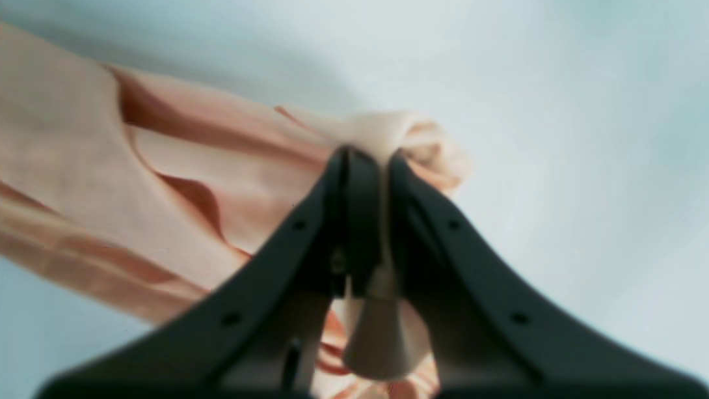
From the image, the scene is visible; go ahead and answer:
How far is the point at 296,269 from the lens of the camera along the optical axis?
2.83 inches

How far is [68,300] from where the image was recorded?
1.217ft

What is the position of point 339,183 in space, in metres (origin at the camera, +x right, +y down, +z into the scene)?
(-0.004, -0.005, 0.102)

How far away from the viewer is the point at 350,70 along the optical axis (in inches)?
13.78

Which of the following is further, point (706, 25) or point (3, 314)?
point (3, 314)

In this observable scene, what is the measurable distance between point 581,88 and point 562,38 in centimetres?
5.2

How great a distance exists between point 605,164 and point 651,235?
2.56 inches

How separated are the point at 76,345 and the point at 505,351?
1.426ft

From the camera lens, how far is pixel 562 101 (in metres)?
0.296

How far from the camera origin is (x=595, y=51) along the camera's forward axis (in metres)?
0.297

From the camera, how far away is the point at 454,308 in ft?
0.231

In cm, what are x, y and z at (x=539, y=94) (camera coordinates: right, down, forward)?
(16.4, -9.3, 30.3)

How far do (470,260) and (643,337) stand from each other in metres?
0.279

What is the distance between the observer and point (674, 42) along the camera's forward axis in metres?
0.281

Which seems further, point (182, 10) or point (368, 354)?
point (182, 10)

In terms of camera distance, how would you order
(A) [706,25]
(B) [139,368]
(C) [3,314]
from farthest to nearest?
(C) [3,314] > (A) [706,25] > (B) [139,368]

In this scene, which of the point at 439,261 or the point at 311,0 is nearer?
the point at 439,261

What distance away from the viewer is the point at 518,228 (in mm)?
288

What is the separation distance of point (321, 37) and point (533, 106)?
218mm

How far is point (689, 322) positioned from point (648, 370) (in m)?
0.296

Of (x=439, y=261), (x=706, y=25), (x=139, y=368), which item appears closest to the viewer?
(x=139, y=368)

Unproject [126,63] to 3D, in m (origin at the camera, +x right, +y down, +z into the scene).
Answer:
(-0.258, -0.155, 0.418)

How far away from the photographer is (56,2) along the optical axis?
0.466 meters
